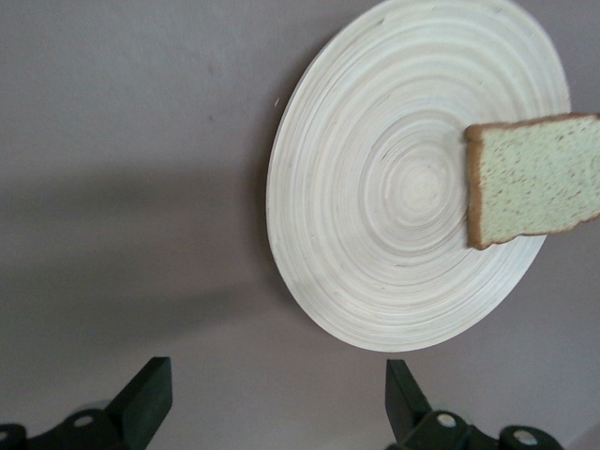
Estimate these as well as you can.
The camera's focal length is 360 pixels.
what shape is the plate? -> round
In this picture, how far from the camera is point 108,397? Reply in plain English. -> 28.1 centimetres.
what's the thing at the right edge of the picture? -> a slice of bread
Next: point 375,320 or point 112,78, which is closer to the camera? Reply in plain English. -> It's point 112,78.
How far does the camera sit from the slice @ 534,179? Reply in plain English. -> It's 32.2 centimetres away.
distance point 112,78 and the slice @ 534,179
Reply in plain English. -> Around 34.4 centimetres.
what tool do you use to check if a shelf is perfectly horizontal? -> a spirit level
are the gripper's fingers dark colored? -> yes, the gripper's fingers are black.
